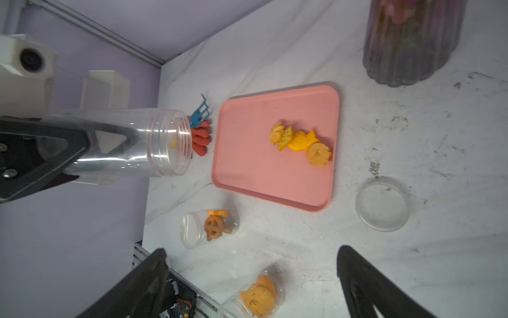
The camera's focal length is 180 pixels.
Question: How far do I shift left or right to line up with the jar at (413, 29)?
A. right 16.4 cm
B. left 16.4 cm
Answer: A. right 16.4 cm

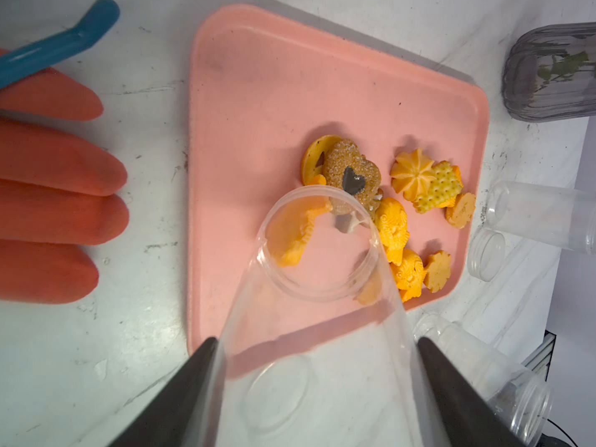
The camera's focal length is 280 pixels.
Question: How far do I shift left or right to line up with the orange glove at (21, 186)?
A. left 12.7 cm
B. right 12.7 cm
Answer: A. left 12.7 cm

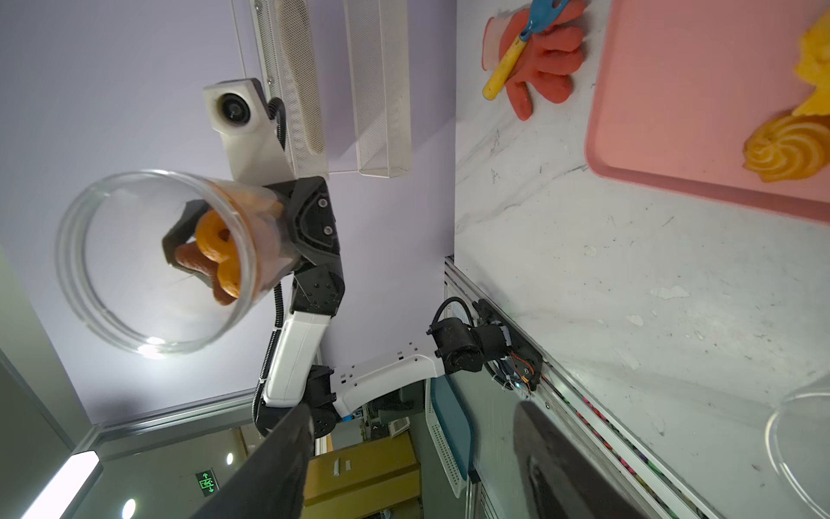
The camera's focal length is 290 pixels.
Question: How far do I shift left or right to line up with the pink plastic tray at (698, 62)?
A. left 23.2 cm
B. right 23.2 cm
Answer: B. right 23.2 cm

